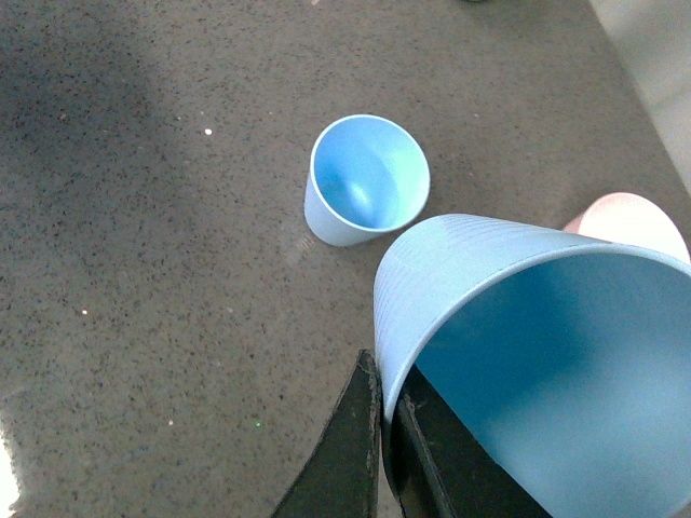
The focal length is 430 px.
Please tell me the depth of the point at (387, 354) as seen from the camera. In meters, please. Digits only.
0.091
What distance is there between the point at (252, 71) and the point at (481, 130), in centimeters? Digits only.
20.6
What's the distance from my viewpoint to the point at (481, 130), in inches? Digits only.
15.4
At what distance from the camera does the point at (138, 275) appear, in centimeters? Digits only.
28.4
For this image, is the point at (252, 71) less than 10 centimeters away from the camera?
no
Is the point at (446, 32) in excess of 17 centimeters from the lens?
yes
